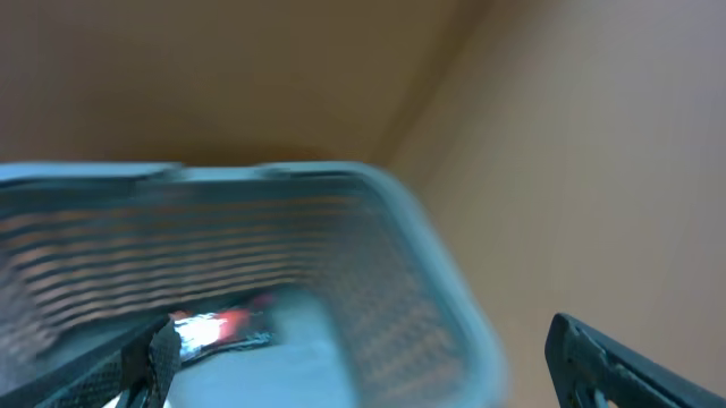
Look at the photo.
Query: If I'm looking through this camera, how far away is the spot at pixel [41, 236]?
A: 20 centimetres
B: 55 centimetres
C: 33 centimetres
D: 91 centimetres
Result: C
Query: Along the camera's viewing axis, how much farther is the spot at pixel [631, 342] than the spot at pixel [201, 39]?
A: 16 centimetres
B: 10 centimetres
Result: B
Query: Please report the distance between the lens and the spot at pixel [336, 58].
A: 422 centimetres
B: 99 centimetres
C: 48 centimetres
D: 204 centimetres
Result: C
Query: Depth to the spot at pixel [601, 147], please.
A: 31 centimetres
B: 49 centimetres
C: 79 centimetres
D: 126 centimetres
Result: B
